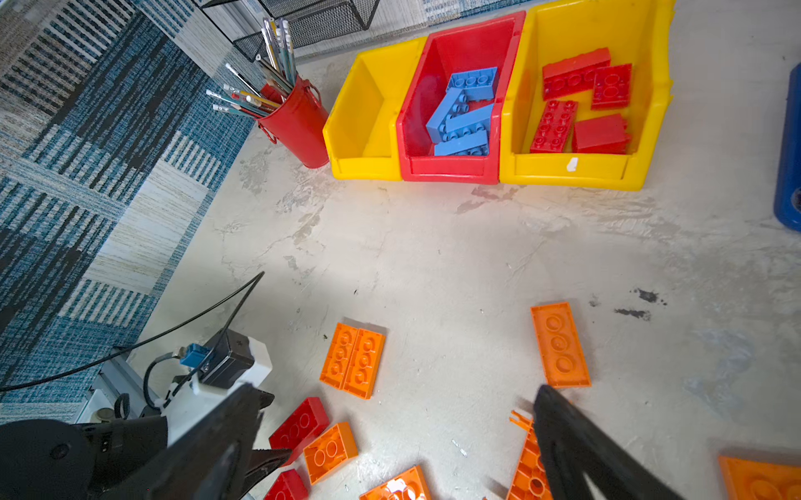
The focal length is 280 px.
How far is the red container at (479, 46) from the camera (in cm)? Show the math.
Actual size ≈ 18.3 cm
Edges: (443, 181), (468, 26)
Size in pixels = √((468 - 443)² + (181 - 26)²) = 157 px
Depth = focal length × actual size / size in pixels = 280 × 18.3 / 157 = 32.6 cm
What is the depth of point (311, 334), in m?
0.371
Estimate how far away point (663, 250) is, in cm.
24.3
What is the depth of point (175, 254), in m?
0.643
